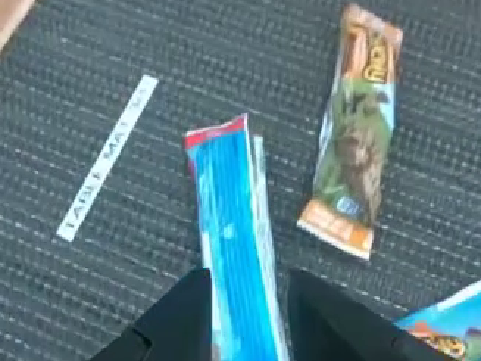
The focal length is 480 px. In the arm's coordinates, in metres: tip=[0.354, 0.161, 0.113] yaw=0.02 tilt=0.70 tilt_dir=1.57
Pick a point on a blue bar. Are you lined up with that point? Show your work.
Blue bar: pixel (233, 252)
Spot straight below the gripper: (224, 331)
Error right in the picture ≈ 0.005 m
Error up in the picture ≈ 0.038 m
Picture right, in the arm's axes = (cos(yaw), sin(yaw)) = (cos(0.02), sin(0.02)) = (1.000, 0.020)
Picture up, in the arm's axes = (-sin(yaw), cos(yaw)) = (-0.020, 1.000)
Move = error right * picture right + error up * picture up = 0.005 * (1.000, 0.020) + 0.038 * (-0.020, 1.000) = (0.004, 0.038) m
Goal = tip + move = (0.354, 0.161) + (0.004, 0.038) = (0.358, 0.199) m
Distance to move = sqrt(0.004^2 + 0.038^2) = 0.038 m
Lined up (within 0.02 m)? 0.038 >= 0.02, so no
